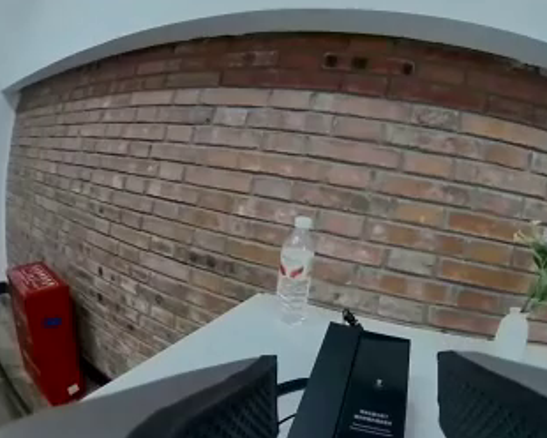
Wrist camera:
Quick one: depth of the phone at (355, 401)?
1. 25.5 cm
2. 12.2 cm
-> 1
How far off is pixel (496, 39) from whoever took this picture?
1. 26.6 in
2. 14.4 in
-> 2
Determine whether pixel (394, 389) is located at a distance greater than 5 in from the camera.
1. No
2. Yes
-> 2
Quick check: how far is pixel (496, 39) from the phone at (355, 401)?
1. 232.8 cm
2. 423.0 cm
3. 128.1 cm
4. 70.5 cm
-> 4
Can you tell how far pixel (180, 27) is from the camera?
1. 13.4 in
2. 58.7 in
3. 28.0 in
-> 3
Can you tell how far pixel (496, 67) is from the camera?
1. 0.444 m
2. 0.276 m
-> 1
